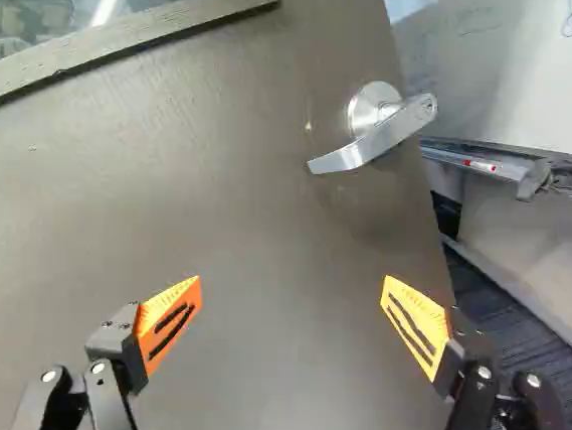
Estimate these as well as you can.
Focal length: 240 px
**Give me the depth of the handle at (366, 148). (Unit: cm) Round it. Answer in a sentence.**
The camera is separated from the handle at (366, 148) by 23 centimeters.

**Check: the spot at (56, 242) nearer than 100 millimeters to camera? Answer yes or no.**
no

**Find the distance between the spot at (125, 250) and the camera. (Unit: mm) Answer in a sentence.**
Measured from the camera, the spot at (125, 250) is 215 millimeters away.

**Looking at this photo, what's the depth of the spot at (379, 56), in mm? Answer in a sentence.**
In this image, the depth of the spot at (379, 56) is roughly 302 millimeters.

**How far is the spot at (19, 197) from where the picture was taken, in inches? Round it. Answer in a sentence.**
The spot at (19, 197) has a depth from the camera of 7 inches.

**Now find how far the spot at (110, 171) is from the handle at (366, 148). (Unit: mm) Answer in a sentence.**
A straight line from the handle at (366, 148) to the spot at (110, 171) would be 228 millimeters long.

